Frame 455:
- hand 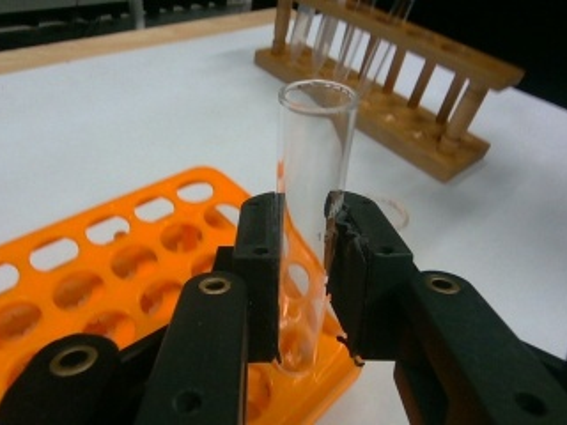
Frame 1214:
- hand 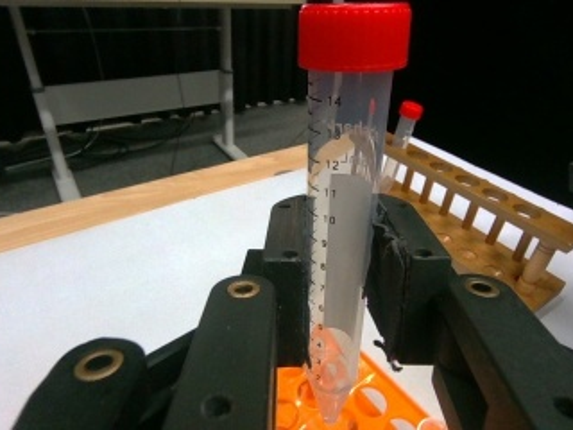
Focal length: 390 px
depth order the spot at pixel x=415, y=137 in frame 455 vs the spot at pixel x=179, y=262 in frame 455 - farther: The spot at pixel x=415, y=137 in frame 455.
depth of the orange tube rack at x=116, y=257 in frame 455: 0.153 m.
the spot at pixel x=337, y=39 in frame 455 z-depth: 0.509 m.
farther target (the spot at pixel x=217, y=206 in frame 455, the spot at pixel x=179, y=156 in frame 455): The spot at pixel x=179, y=156 in frame 455.
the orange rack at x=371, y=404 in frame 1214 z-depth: 0.227 m.
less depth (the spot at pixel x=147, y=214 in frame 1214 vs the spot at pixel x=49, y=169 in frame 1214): The spot at pixel x=147, y=214 in frame 1214.
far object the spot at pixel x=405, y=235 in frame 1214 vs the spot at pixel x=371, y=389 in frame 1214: The spot at pixel x=371, y=389 in frame 1214.
